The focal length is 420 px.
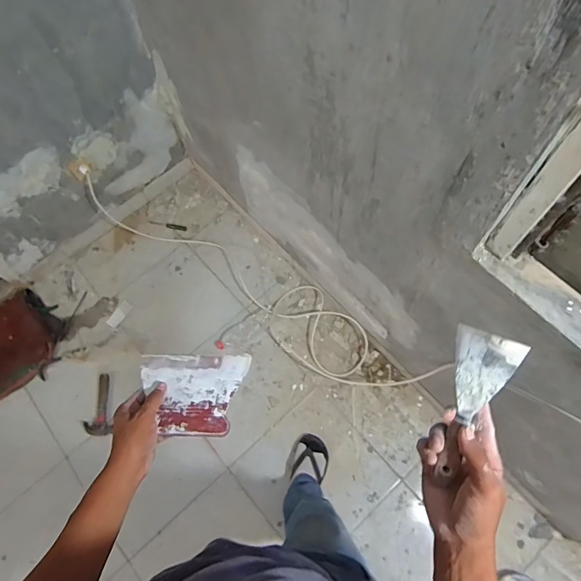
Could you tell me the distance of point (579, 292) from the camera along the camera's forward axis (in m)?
0.68

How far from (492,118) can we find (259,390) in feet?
3.86

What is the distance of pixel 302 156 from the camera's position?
0.97 metres

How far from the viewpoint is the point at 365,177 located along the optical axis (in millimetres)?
830

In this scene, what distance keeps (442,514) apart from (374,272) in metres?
0.71

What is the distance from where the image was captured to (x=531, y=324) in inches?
28.22

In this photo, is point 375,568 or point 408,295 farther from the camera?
point 375,568

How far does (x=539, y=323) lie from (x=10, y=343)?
1.75 meters

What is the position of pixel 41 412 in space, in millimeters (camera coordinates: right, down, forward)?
(-886, 436, 1481)

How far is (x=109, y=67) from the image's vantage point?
1311 mm

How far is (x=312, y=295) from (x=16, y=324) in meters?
1.17

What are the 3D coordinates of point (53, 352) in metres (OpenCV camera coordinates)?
(-0.898, 0.235, 1.573)

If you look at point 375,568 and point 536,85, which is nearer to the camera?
point 536,85

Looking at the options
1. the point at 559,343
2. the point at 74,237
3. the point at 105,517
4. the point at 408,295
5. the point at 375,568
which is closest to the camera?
the point at 105,517

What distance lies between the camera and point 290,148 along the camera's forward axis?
3.322 ft

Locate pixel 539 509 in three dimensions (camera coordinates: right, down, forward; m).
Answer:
(0.724, 0.636, 1.208)

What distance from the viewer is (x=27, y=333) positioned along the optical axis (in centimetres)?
160.1

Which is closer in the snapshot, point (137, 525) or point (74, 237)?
point (137, 525)

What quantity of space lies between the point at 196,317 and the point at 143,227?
0.49 meters

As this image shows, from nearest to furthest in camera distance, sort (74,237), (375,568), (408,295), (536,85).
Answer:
(536,85) → (408,295) → (375,568) → (74,237)

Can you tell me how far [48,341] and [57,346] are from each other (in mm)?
40

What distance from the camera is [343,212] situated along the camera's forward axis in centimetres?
100.3

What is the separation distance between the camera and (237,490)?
4.430ft
